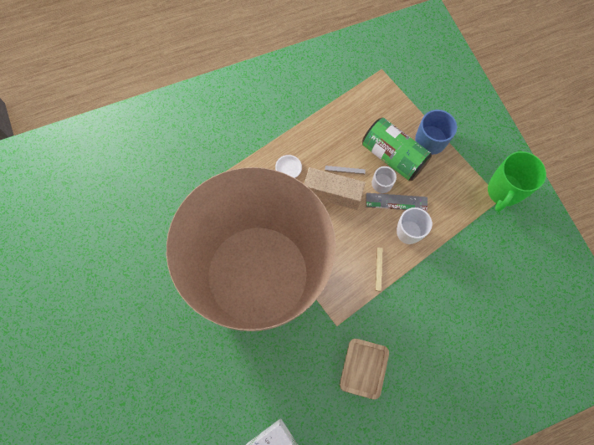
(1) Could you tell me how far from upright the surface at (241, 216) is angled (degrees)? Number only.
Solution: 13
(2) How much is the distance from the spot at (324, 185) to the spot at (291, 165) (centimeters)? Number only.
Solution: 9.7
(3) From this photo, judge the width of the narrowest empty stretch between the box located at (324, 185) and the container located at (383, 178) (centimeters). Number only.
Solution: 2.3
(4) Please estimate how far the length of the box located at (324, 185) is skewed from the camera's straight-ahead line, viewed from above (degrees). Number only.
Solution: 78
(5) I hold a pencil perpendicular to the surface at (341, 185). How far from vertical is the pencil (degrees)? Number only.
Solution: 0
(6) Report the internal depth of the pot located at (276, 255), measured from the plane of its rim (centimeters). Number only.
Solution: 19.2
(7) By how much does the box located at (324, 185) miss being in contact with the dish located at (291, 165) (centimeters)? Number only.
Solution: 1.6
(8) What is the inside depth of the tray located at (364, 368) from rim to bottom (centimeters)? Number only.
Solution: 0.8
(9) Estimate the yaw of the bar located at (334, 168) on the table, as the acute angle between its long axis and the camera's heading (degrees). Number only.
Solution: 88
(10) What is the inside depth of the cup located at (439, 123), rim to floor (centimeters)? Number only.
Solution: 5.5
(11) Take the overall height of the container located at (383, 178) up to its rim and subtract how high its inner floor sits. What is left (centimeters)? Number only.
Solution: 2.9
